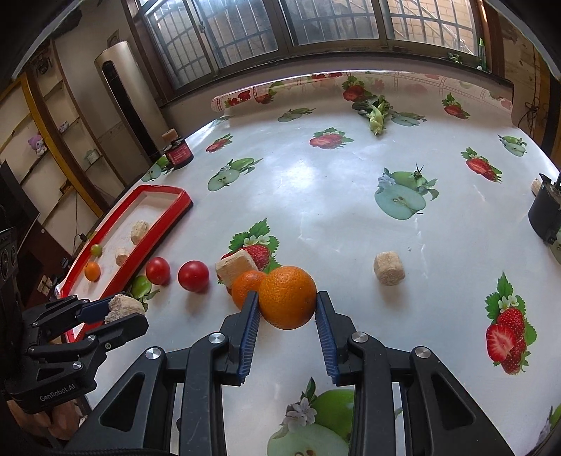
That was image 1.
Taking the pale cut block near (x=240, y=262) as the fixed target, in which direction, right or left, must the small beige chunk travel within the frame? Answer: left
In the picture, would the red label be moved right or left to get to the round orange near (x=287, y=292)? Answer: right
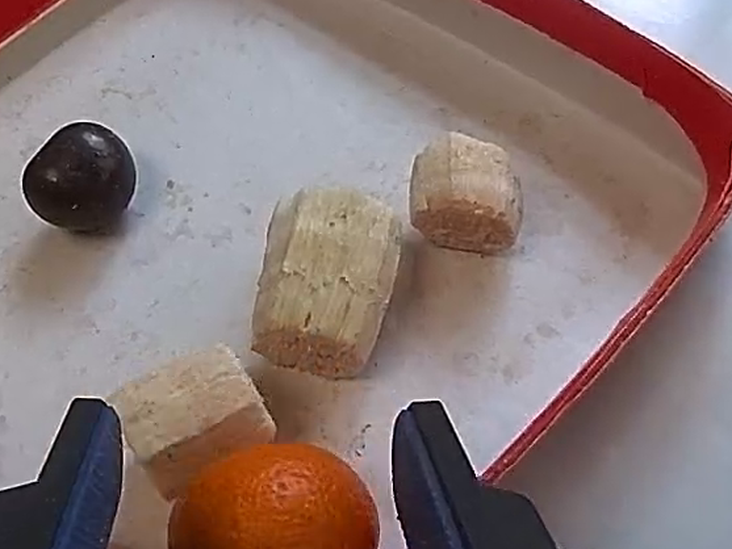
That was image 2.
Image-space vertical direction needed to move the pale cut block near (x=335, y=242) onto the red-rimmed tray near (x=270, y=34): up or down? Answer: up
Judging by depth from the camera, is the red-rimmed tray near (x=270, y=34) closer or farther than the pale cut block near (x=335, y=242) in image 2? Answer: farther
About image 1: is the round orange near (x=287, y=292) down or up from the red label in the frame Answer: down
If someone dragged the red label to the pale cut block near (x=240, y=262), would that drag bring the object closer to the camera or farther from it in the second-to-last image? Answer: closer
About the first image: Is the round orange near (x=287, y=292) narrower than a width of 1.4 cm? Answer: no
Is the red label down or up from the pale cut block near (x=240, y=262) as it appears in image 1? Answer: up
